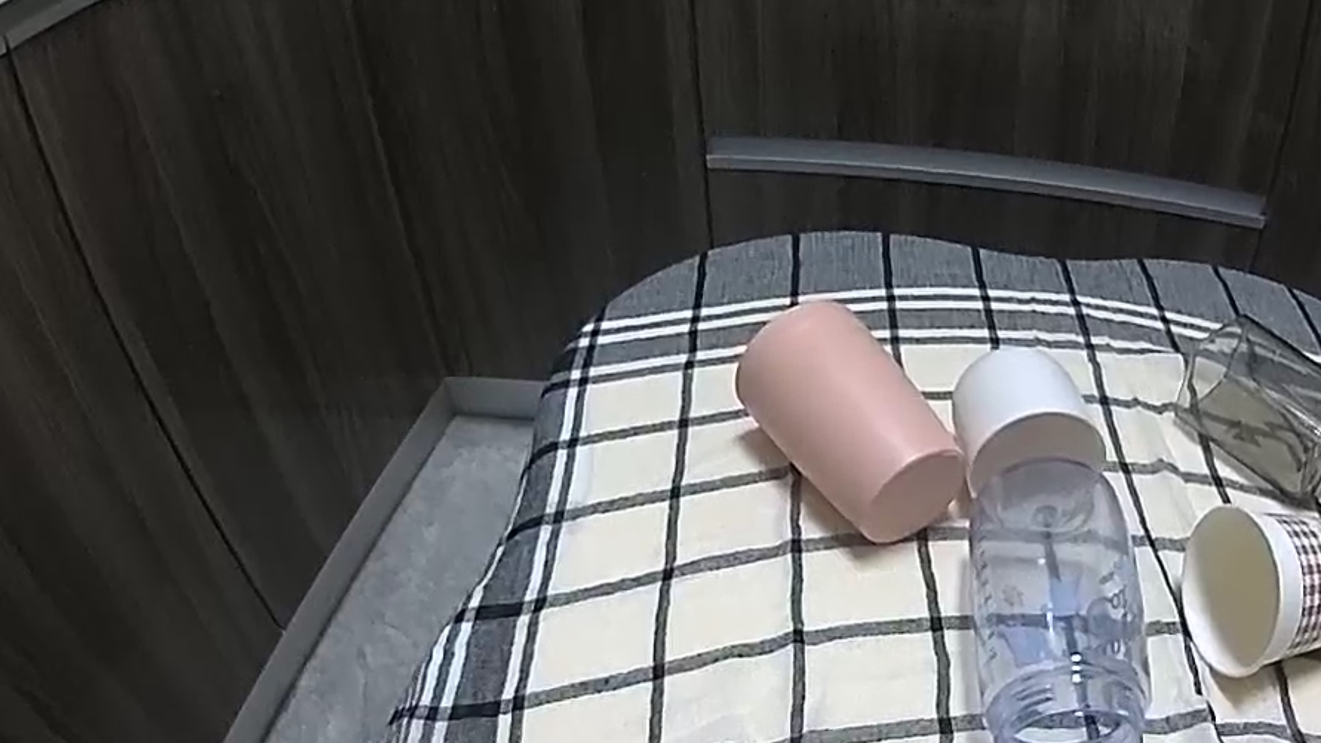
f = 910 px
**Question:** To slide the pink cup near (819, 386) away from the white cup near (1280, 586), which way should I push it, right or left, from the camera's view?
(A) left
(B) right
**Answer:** A

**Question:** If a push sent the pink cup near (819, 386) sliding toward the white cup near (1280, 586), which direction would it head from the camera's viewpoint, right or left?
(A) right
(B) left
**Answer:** A

